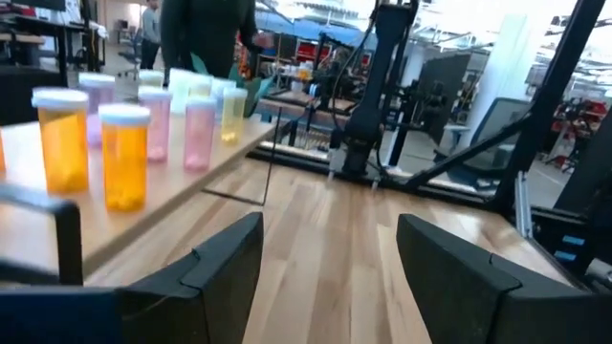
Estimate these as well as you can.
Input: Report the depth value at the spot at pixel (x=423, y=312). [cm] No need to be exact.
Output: 9 cm
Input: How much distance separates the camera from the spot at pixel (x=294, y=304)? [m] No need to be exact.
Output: 0.34 m
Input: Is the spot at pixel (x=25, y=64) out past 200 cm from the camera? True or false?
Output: true
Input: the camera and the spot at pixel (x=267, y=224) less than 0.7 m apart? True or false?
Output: true
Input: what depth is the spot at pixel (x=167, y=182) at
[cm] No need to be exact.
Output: 23 cm
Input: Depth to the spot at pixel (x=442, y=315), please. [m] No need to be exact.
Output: 0.08 m
